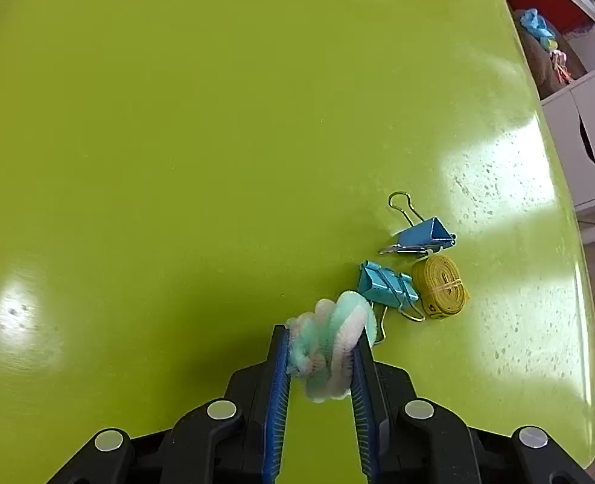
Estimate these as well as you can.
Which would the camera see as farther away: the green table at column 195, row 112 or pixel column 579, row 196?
Pixel column 579, row 196.
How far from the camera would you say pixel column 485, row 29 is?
0.266 m.
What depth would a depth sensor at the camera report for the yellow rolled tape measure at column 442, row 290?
0.158 m.
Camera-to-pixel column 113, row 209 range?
0.129 m.
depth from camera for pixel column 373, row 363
0.096 m.
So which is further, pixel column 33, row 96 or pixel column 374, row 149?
Pixel column 374, row 149.
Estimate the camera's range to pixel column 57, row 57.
0.131 m.
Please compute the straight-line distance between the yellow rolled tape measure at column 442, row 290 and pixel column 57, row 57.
0.211 m.
